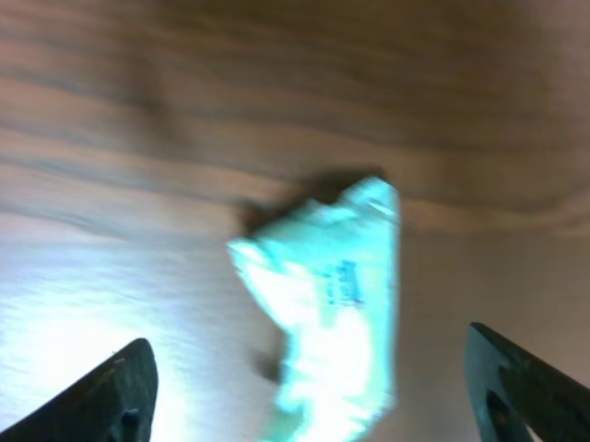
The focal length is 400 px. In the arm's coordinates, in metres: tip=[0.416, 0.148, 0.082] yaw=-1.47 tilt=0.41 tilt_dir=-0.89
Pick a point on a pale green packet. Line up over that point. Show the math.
Pale green packet: pixel (317, 262)
Spot straight below the gripper: (230, 257)
Gap right in the picture: about 0.032 m
Gap up in the picture: about 0.001 m
Picture right, in the arm's axes = (cos(yaw), sin(yaw)) = (cos(-1.47), sin(-1.47)) = (0.101, -0.995)
Picture up, in the arm's axes = (-sin(yaw), cos(yaw)) = (0.995, 0.101)
Move = gap right * picture right + gap up * picture up = 0.032 * (0.101, -0.995) + 0.001 * (0.995, 0.101) = (0.004, -0.032) m
Goal = tip + move = (0.416, 0.148) + (0.004, -0.032) = (0.420, 0.116) m
Length of the move = sqrt(0.004^2 + (-0.032)^2) = 0.032 m
Lined up before the move (within 0.02 m)? 0.032 >= 0.02, so no
